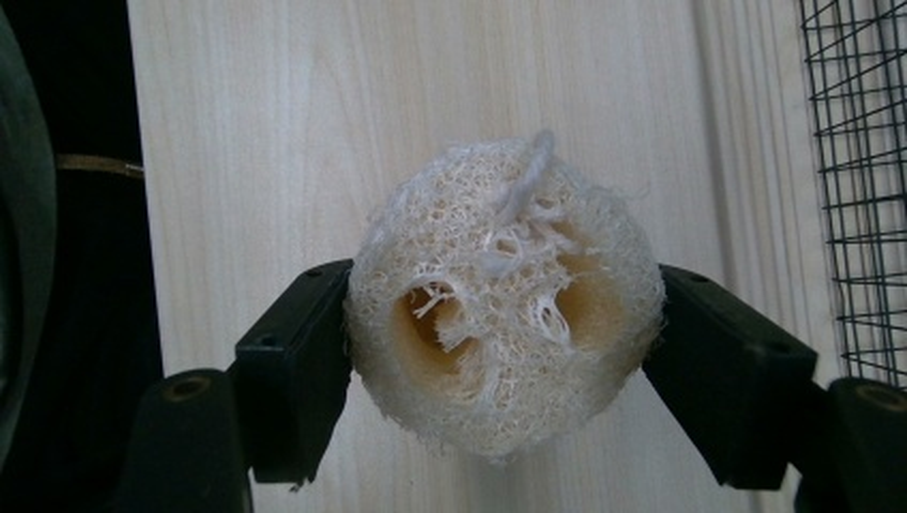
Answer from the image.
The loofah sponge is approximately 4.9cm in width.
